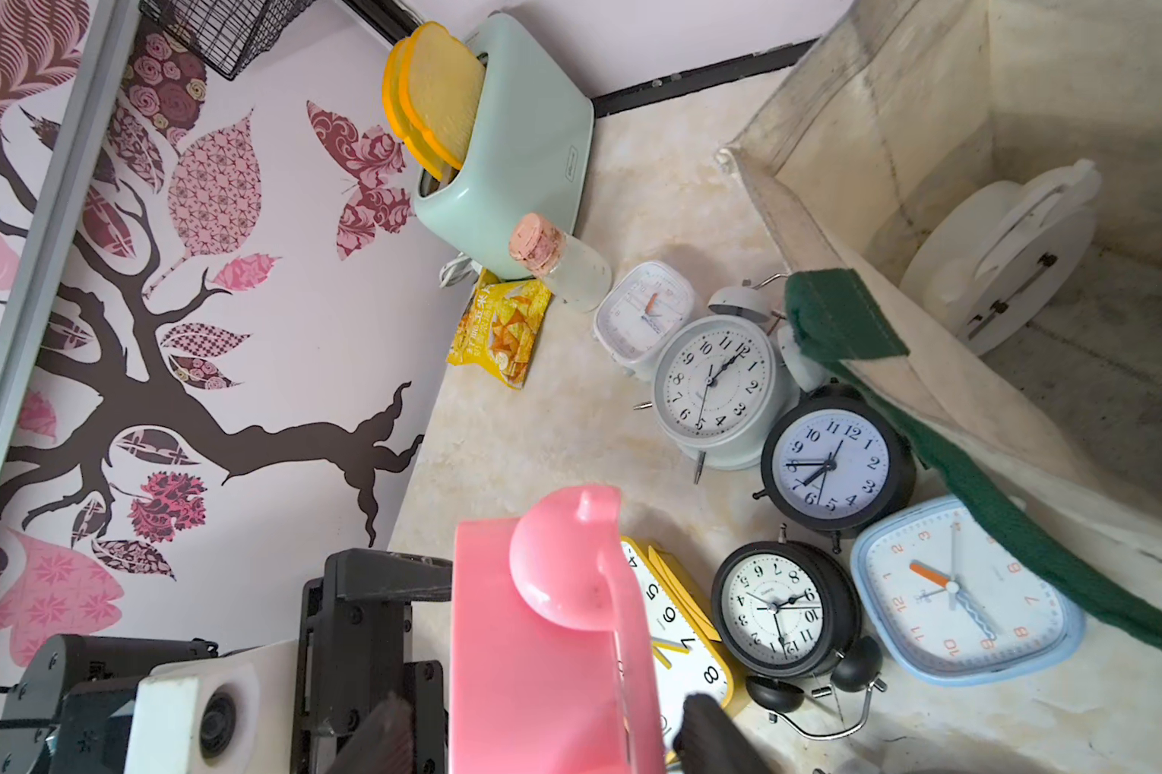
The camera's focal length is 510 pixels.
Input: Does the white round clock at pixel (723, 393) measure wider than 14 cm across? Answer in JSON.
Output: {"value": false}
Input: How far away from the viewer does the white round clock at pixel (723, 393) sit (centimetres)? Answer in JSON.
Output: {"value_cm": 40.4}
